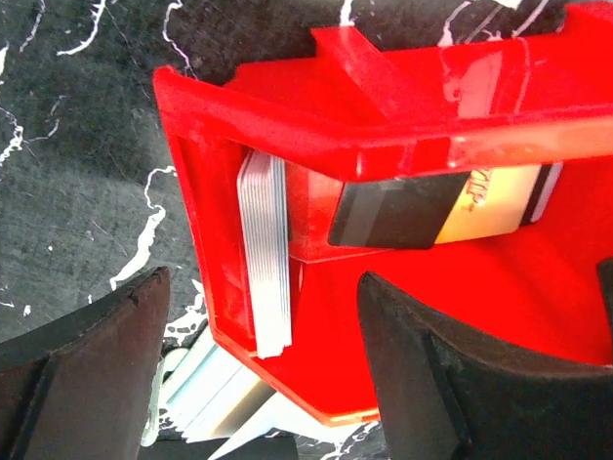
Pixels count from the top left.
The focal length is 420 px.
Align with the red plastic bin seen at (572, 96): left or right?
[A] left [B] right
B
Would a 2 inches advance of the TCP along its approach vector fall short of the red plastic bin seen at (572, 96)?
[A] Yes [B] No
B
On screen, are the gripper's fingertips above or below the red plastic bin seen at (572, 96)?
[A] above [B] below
B
